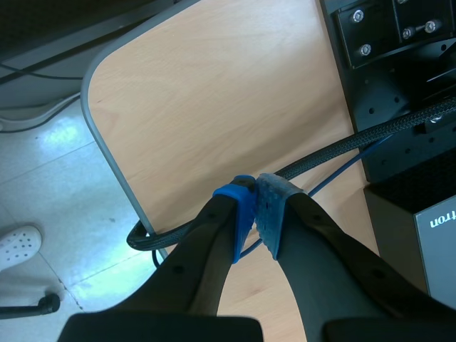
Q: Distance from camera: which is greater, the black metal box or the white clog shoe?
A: white clog shoe
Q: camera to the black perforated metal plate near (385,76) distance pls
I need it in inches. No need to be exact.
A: 11
